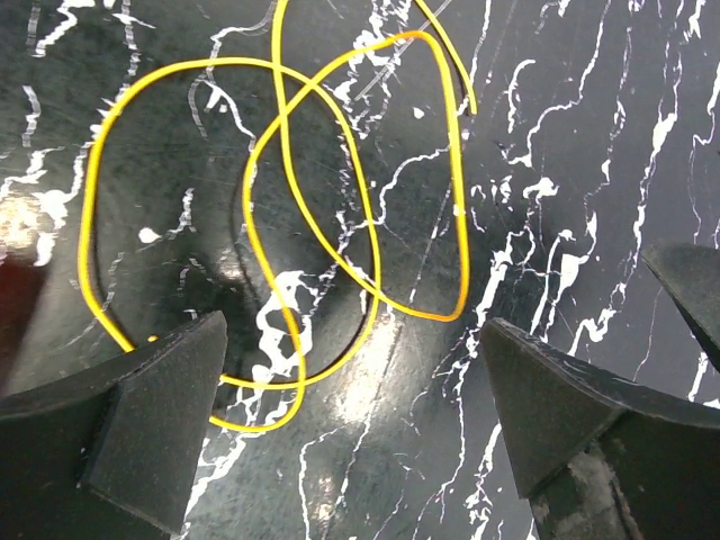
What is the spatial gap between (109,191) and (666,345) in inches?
12.62

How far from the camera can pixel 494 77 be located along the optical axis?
0.21 meters

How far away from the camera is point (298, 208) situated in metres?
0.18

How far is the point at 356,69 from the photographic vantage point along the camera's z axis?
0.18 metres

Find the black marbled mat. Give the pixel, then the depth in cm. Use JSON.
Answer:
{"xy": [585, 169], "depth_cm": 24.0}

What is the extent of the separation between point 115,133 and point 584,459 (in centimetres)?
17.1

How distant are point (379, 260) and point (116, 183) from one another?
0.11 m

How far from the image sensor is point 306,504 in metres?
0.19

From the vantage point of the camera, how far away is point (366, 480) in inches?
7.98

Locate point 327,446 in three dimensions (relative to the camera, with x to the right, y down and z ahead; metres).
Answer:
(-0.015, 0.076, 0.194)

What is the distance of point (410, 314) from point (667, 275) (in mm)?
133

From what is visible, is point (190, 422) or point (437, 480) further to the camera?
point (437, 480)

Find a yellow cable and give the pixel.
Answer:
[338,191]

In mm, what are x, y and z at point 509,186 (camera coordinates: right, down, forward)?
(74, -44, 221)

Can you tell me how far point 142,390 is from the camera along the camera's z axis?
0.09 m

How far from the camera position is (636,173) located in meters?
0.26

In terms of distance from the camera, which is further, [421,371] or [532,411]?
[421,371]

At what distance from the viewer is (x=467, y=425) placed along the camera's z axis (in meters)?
0.22
